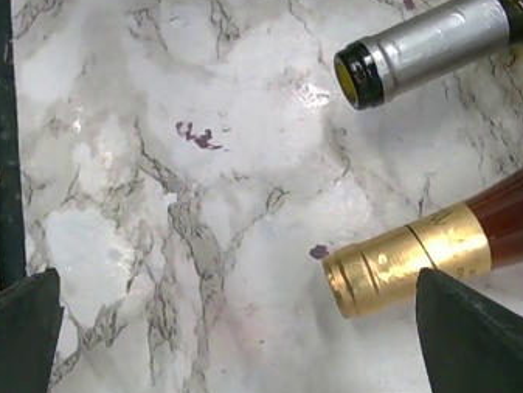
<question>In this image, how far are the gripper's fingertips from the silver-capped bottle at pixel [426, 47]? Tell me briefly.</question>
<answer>0.149m in a straight line.</answer>
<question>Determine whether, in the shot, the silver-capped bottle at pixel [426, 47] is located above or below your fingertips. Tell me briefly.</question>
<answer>In the shot, the silver-capped bottle at pixel [426, 47] is above the fingertips.</answer>
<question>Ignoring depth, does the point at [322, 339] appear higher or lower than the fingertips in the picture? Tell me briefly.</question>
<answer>In the picture, the point at [322, 339] appears lower than the fingertips.</answer>
